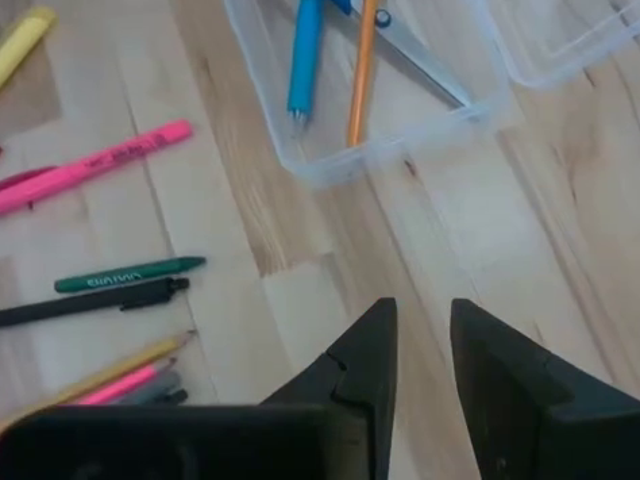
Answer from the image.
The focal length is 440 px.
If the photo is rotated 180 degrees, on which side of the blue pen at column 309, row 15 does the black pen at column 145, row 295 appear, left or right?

Right

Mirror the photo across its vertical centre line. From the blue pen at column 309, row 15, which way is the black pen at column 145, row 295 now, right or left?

Right

